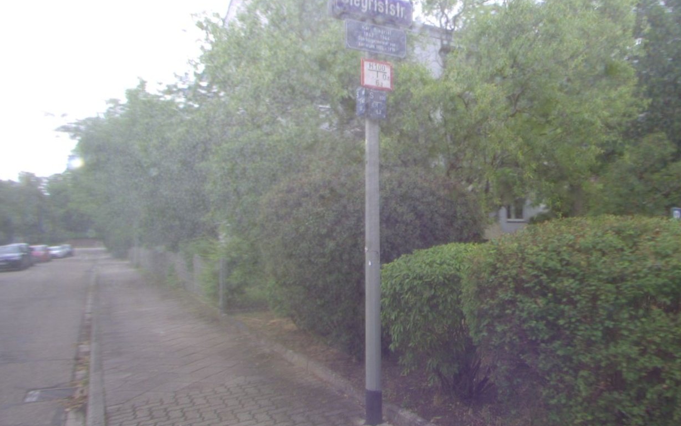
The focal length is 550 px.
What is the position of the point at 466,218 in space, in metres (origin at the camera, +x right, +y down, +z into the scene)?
(1.30, 0.05, 5.50)

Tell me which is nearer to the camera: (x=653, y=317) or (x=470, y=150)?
(x=653, y=317)

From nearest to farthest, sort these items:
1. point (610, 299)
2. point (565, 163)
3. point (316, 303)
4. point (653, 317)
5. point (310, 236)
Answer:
1. point (610, 299)
2. point (653, 317)
3. point (310, 236)
4. point (316, 303)
5. point (565, 163)

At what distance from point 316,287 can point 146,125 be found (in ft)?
41.8

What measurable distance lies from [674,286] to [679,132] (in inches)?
1025

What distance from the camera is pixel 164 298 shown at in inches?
538

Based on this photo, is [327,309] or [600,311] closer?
[600,311]

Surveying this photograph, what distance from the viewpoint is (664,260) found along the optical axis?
2.64 meters

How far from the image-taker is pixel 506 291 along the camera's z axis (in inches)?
121

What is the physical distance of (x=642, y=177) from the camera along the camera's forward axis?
1540 centimetres

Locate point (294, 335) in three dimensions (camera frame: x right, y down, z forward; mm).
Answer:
(-621, 1646, 7688)

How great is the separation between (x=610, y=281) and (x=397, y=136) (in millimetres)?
3784

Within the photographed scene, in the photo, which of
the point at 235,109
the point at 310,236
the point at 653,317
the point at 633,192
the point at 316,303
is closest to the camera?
the point at 653,317

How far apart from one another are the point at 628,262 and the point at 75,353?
781 centimetres

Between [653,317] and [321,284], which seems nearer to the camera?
[653,317]

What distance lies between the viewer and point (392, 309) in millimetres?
4606

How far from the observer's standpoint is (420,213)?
5.22m

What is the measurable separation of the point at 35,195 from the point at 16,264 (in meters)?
60.2

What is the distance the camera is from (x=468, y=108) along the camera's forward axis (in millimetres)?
5834

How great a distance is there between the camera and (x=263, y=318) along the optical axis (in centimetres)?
915

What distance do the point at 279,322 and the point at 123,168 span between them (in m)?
14.6

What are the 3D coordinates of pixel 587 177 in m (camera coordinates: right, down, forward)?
(3.58, -0.50, 7.58)

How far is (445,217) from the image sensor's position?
5441 mm
